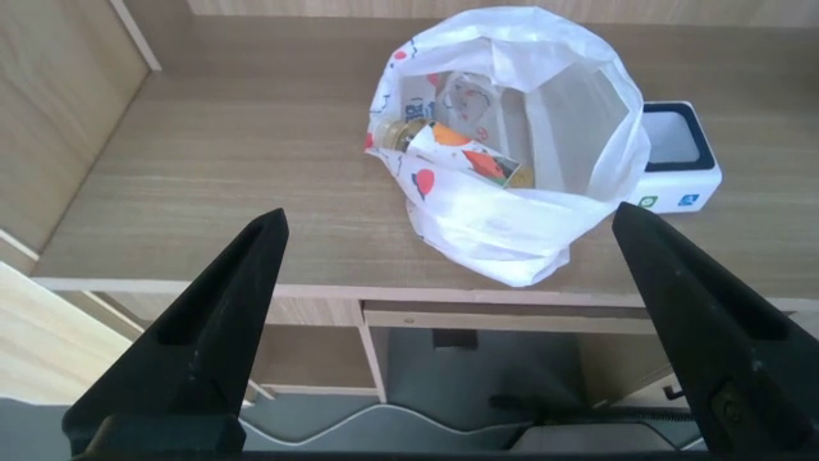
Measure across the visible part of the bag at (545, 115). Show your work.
True size ≈ 23.9 cm
Endpoints: (407, 202), (623, 67)
Size in pixels = √((623 - 407)² + (202 - 67)²) = 255 px
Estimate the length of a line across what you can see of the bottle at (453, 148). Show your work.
True size ≈ 17.9 cm
Endpoints: (378, 125), (530, 173)
Size in pixels = √((530 - 378)² + (173 - 125)²) = 159 px
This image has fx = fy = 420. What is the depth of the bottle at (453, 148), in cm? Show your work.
Depth = focal length × true size / size in pixels = 420 × 17.9 / 159 = 47.3 cm
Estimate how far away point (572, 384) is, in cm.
105.5
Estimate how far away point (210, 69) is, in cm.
58.9
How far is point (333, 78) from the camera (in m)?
0.58
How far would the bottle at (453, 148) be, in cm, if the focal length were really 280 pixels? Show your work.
Depth = focal length × true size / size in pixels = 280 × 17.9 / 159 = 31.5 cm
